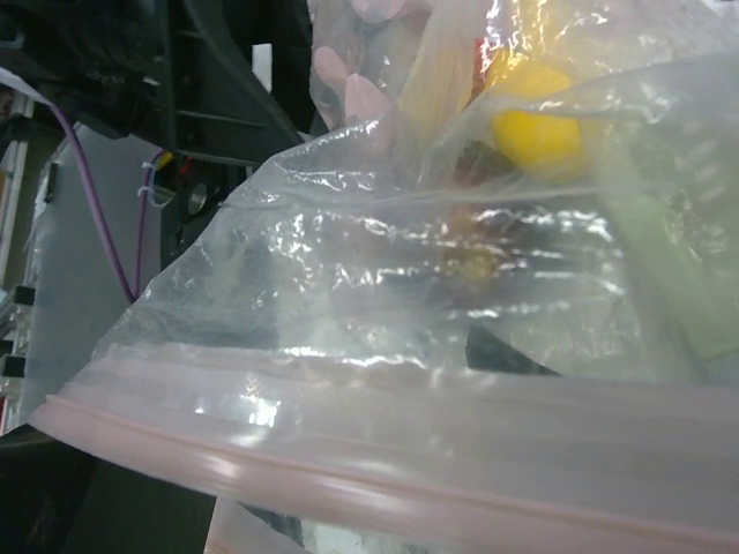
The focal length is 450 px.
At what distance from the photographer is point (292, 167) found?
0.824 feet

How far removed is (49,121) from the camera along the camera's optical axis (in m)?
2.20

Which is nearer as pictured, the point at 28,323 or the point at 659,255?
the point at 659,255

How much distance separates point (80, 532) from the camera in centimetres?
6.6

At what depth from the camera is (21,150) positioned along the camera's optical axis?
2.03m

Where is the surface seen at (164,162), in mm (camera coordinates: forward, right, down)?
(508, -235, -132)

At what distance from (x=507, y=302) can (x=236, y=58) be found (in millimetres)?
181

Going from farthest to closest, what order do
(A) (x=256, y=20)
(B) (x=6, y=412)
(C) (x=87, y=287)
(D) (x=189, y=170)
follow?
1. (B) (x=6, y=412)
2. (C) (x=87, y=287)
3. (D) (x=189, y=170)
4. (A) (x=256, y=20)

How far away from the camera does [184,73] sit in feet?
0.77

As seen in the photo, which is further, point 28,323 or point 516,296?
point 28,323

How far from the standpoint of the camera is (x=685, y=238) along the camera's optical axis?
175 millimetres

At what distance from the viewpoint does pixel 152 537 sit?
3.17 inches

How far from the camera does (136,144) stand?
0.57 meters

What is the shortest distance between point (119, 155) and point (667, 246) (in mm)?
645

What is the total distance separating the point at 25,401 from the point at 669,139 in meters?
0.78

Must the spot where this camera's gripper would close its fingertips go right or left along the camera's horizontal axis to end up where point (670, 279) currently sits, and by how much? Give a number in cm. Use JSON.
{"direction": "right", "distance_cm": 12.3}

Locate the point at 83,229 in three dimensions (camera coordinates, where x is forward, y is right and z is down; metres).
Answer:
(0.631, -0.406, -0.071)

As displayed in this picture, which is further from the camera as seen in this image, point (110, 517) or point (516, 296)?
point (516, 296)

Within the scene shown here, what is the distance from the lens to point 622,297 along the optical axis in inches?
7.41

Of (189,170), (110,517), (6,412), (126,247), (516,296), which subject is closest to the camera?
(110,517)

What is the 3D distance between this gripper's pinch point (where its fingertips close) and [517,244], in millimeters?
101

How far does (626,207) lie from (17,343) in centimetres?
83.3

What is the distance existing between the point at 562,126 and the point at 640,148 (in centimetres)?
3.3

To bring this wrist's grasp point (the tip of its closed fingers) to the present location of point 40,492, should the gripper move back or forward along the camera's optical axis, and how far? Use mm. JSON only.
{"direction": "back", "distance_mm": 96}

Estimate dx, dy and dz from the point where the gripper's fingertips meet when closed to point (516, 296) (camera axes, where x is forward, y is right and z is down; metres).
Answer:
(0.059, 0.072, -0.012)

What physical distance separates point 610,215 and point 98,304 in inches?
21.59

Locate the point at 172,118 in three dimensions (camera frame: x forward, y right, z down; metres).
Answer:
(0.242, -0.108, -0.087)
